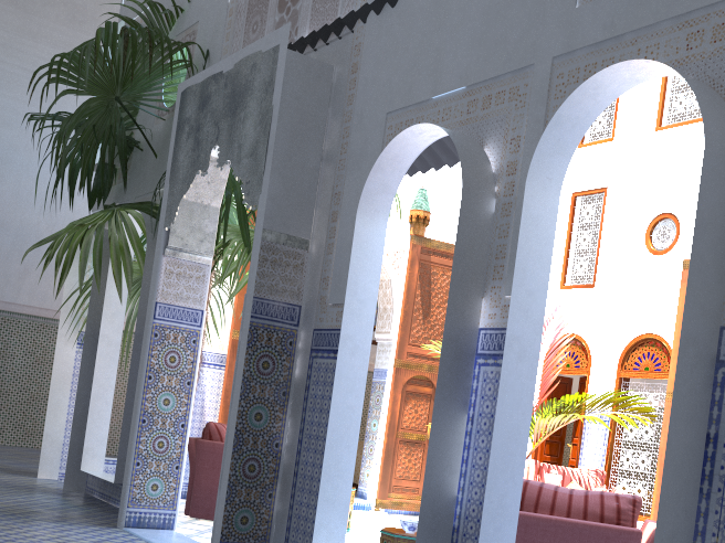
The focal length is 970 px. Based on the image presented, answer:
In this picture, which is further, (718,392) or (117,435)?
(117,435)

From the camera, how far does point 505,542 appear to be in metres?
2.91

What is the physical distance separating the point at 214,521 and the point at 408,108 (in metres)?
1.89

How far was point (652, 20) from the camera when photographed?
292cm

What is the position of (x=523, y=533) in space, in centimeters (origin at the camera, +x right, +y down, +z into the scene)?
(65, 106, 381)

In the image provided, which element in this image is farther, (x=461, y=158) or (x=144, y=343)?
(x=144, y=343)

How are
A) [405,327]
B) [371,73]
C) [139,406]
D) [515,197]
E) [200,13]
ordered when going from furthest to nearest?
[405,327], [200,13], [139,406], [371,73], [515,197]

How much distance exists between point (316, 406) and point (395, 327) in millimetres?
4685

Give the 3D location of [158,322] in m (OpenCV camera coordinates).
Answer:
(-1.08, 0.27, 5.12)

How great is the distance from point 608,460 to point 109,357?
15.4 feet

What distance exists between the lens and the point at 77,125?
6.11 m

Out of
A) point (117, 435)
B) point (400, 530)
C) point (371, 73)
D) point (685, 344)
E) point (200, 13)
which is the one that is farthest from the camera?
point (117, 435)

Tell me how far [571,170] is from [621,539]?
21.5 ft

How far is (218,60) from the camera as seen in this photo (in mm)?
5699

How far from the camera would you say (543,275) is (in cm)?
305

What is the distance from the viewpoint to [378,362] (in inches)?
349

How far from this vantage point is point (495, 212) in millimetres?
3351

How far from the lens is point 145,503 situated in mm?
5010

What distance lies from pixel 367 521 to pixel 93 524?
313cm

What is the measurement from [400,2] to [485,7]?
598 mm

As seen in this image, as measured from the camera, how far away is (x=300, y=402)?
167 inches

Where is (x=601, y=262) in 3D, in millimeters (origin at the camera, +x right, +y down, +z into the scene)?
(2260, -78, 9235)

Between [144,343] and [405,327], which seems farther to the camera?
[405,327]
